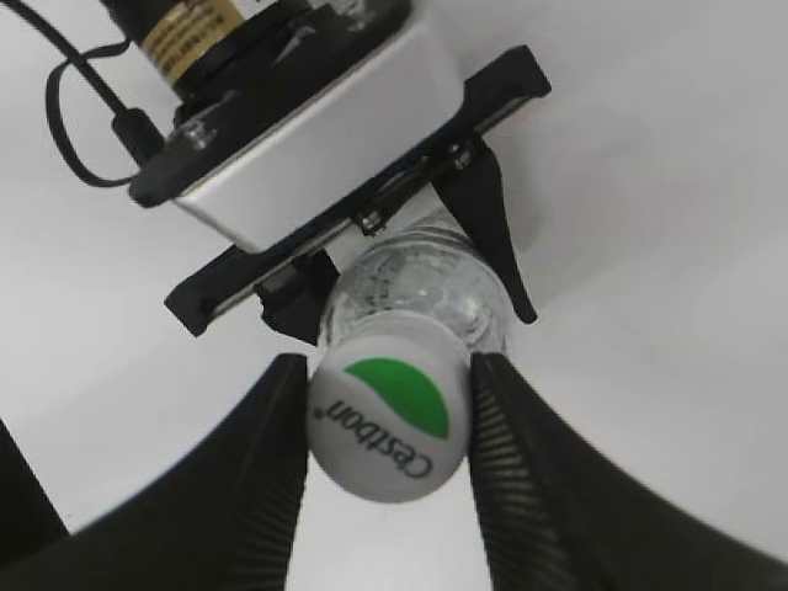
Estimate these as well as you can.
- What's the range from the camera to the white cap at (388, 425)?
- about 111 millimetres
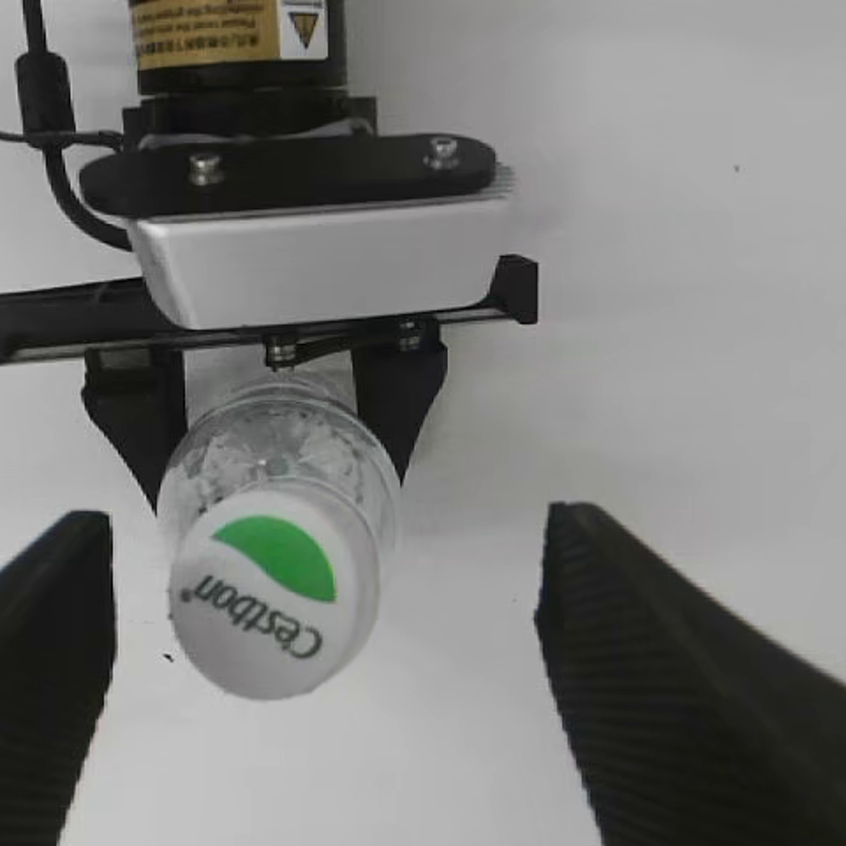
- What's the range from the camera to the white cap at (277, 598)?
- about 137 millimetres
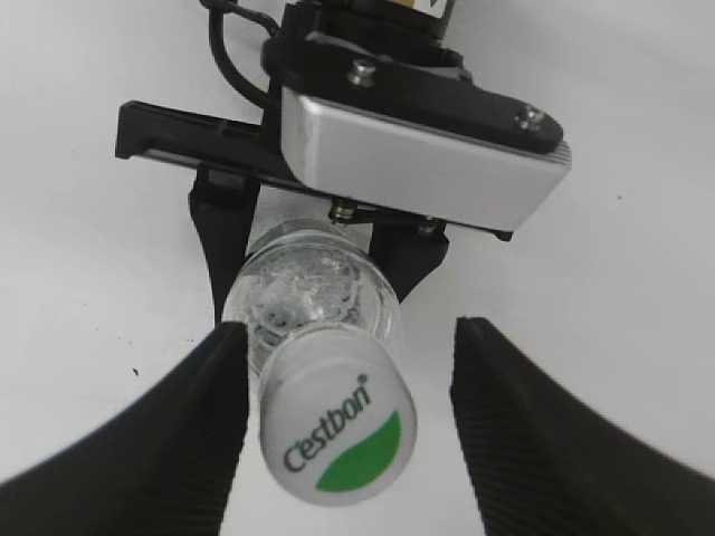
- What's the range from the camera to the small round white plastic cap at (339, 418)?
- about 111 millimetres
